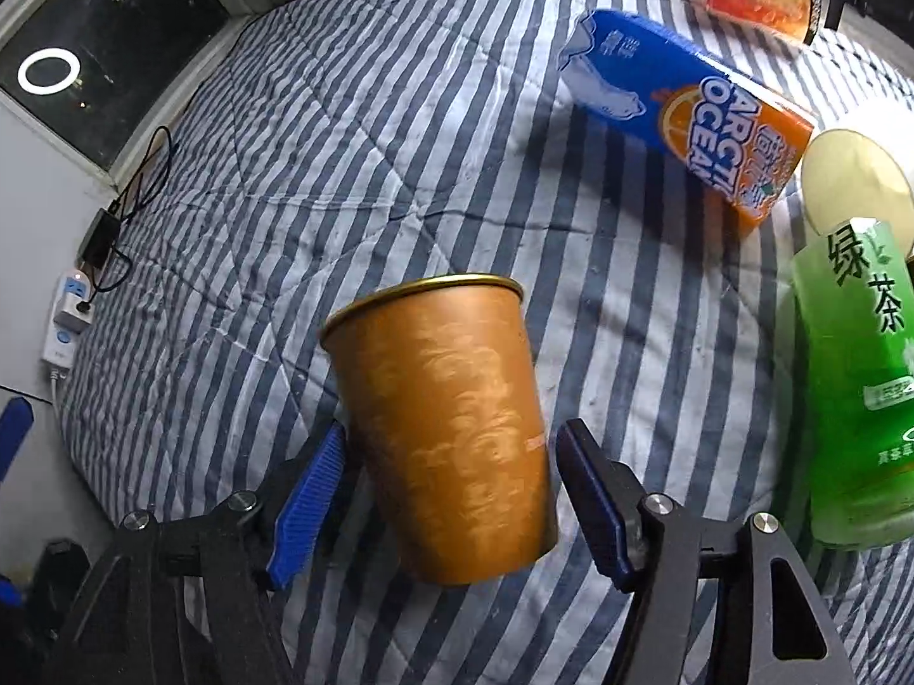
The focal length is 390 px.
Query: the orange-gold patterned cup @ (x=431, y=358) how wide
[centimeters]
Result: ~5.5 centimeters
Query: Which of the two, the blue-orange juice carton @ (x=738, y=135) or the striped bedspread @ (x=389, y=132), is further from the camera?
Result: The striped bedspread
